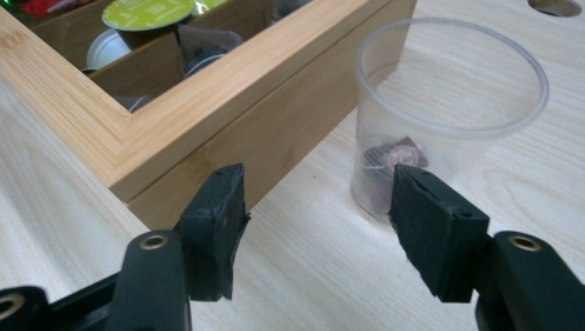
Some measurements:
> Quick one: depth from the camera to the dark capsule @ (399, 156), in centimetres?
13 centimetres or so.
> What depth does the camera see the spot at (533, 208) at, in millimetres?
Close to 183 millimetres.
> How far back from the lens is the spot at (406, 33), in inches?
Roughly 5 inches from the viewpoint.
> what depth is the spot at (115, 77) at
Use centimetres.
Somewhere near 16 centimetres.
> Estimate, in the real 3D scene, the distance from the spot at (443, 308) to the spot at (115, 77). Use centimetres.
Around 21 centimetres, point to point.
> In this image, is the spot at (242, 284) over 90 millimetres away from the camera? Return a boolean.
True
